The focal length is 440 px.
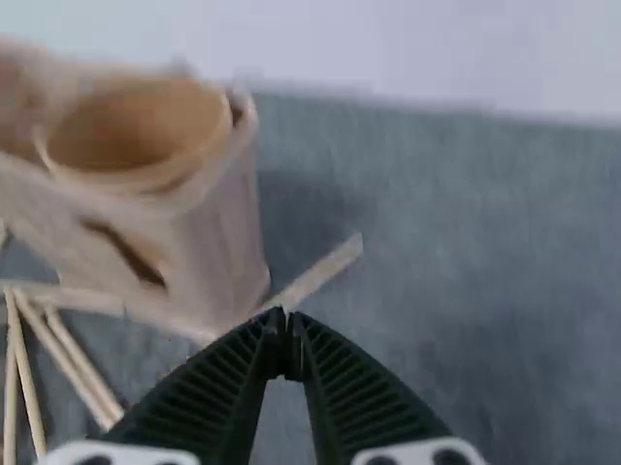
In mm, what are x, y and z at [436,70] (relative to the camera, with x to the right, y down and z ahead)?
(118, -165, 444)

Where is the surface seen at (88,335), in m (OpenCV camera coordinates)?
(-0.148, 0.066, 0.282)

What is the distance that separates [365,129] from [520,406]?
0.245 m

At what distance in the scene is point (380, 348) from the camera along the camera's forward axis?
0.282 meters

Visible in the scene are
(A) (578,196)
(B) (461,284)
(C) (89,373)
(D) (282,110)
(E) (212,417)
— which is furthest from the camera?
(D) (282,110)

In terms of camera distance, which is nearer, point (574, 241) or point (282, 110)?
point (574, 241)

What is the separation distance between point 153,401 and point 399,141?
12.99 inches

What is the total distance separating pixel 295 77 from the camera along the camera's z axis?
0.474m

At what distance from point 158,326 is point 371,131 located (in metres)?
0.236

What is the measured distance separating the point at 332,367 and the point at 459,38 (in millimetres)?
407

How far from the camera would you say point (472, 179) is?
35.8cm

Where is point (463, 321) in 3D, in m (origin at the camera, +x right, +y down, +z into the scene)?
(0.096, 0.059, 0.293)

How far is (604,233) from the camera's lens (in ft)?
1.090

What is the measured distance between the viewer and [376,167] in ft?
1.192

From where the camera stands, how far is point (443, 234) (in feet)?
1.079

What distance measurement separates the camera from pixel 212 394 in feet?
0.301

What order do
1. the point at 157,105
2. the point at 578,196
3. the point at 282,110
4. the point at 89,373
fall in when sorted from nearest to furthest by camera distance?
the point at 157,105, the point at 89,373, the point at 578,196, the point at 282,110

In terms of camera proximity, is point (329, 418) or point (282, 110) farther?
point (282, 110)

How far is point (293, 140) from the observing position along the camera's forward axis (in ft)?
1.240

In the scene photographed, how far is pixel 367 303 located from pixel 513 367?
9.9 centimetres

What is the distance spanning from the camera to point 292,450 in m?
0.251

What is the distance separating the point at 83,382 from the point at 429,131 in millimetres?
324

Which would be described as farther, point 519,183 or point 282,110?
point 282,110
